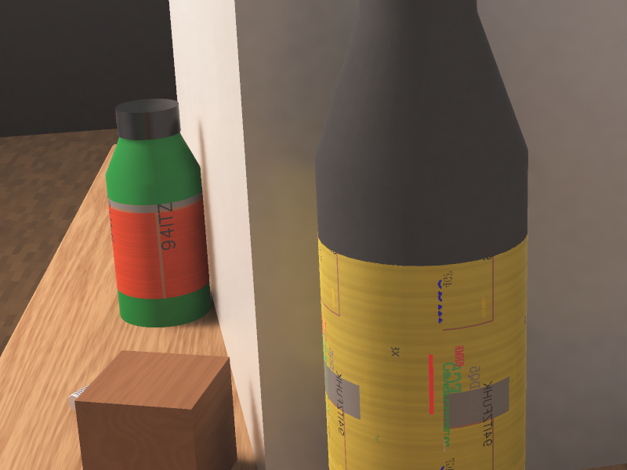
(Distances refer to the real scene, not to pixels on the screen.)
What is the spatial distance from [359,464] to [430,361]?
42 millimetres

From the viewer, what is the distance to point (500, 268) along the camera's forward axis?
0.329 metres

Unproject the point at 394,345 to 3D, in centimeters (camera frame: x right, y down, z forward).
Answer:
(2.2, 3.0, 33.0)

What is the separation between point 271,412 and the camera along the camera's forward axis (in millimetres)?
413

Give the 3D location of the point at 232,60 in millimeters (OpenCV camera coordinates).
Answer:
(-26, -56, 393)

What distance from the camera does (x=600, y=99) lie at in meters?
0.398

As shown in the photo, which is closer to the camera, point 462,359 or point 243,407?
point 462,359

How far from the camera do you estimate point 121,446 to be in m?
0.420

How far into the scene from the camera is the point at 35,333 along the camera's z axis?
58.7 cm

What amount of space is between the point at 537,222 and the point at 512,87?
0.048 metres

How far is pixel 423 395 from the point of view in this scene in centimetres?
33.3

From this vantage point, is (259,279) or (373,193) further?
(259,279)

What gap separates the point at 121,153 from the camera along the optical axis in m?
0.570

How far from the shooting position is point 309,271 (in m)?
0.400

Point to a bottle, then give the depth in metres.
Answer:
[157,218], 0.569 metres

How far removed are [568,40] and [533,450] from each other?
0.484 feet

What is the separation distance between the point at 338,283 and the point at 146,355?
0.139 metres

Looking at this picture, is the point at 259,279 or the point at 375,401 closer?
the point at 375,401
